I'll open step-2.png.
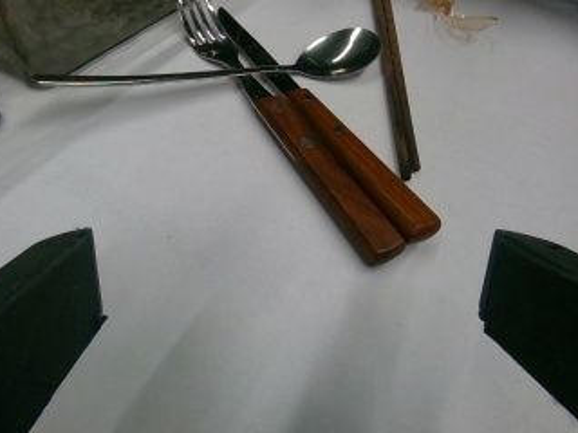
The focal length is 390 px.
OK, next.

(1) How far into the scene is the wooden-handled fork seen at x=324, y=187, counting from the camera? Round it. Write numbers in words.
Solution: Sixteen centimetres
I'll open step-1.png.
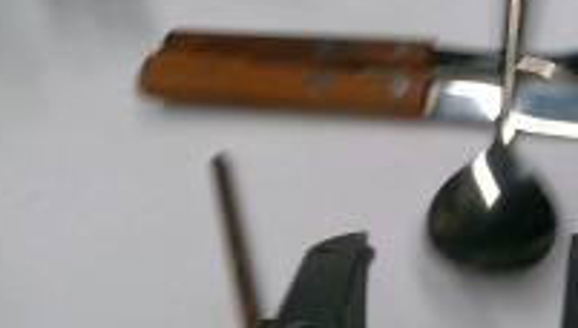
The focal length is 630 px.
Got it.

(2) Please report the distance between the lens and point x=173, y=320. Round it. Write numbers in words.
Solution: Eighteen centimetres
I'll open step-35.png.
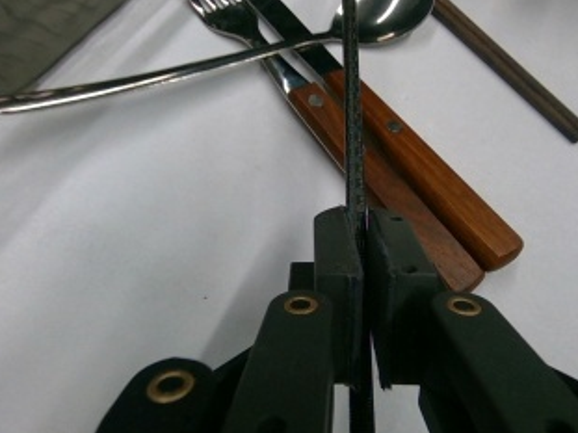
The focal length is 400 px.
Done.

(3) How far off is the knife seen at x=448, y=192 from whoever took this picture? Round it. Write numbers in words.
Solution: Thirteen centimetres
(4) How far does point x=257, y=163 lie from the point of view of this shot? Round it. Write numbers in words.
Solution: Fifteen centimetres
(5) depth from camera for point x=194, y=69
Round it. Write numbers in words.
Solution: Sixteen centimetres
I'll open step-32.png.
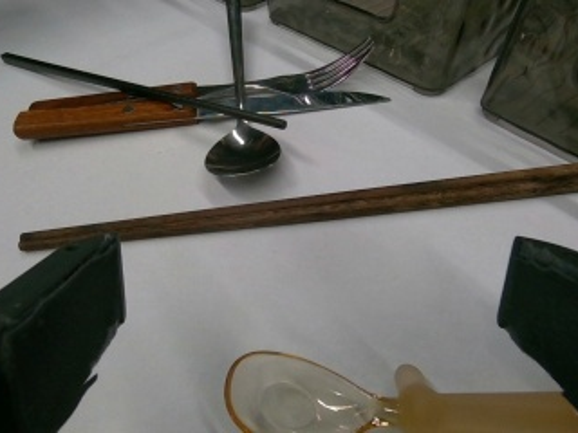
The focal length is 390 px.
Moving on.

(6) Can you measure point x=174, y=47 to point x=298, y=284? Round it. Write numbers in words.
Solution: Twenty-one centimetres
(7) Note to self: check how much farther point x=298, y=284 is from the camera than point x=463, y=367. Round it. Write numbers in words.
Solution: Two centimetres
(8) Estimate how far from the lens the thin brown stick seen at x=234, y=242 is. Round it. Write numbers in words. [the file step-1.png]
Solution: Nineteen centimetres
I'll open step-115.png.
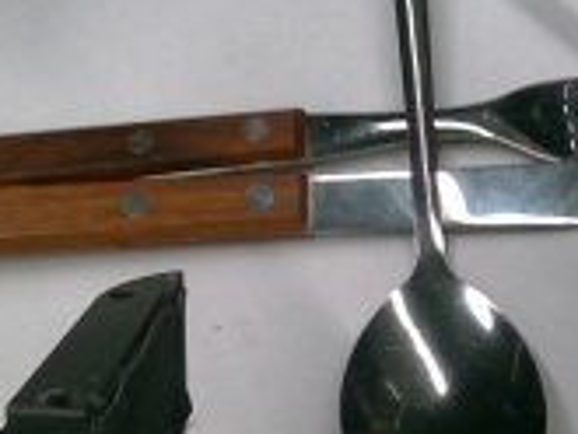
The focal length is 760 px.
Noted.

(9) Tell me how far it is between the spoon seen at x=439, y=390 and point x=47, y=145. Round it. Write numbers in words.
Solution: Ten centimetres
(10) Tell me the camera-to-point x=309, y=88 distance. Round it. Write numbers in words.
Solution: Nineteen centimetres
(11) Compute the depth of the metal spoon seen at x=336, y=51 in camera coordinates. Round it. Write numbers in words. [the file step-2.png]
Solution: Twenty-two centimetres
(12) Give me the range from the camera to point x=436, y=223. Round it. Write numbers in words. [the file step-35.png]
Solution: Thirteen centimetres
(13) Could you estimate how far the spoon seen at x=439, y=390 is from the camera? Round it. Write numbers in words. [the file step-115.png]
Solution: Thirteen centimetres
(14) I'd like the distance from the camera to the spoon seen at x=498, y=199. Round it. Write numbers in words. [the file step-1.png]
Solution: Sixteen centimetres
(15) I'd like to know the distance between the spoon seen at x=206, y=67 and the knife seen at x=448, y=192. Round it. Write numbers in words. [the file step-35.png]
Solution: Ten centimetres
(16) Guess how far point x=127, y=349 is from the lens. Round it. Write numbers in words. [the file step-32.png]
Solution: Thirteen centimetres
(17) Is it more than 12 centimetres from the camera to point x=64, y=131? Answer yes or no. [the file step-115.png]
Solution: Yes
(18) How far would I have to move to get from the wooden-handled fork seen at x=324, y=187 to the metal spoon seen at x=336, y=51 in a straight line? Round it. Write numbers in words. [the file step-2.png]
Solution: Ten centimetres
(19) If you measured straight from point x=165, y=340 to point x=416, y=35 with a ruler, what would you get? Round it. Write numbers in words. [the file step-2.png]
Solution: Twenty-six centimetres
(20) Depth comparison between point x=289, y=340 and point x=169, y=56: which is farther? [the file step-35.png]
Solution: Point x=169, y=56
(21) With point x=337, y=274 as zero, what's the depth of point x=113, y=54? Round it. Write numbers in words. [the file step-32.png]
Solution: Thirteen centimetres
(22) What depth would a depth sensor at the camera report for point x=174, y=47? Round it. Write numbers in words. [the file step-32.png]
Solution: Twenty-eight centimetres
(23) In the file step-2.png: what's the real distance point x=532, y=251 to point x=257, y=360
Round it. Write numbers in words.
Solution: Eight centimetres
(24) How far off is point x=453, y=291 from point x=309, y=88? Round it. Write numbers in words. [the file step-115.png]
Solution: Seven centimetres
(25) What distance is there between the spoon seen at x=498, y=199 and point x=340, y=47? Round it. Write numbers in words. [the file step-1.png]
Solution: Eight centimetres
